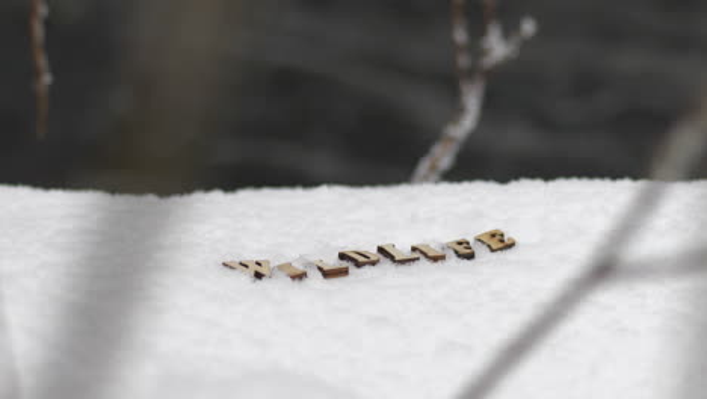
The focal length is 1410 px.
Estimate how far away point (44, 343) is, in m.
0.499
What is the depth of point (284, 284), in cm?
59.9
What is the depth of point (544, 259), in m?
0.642
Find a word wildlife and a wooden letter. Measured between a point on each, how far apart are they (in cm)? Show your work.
Word wildlife: pixel (372, 260), depth: about 63.0 cm
Wooden letter: pixel (251, 268), depth: about 60.9 cm
Gap across the image: about 5.2 cm
Depth gap = 63.0 - 60.9 = 2.1 cm
Straight-line distance = sqrt(gap across the image^2 + depth gap^2) = sqrt(5.2^2 + 2.1^2) = 5.6 cm
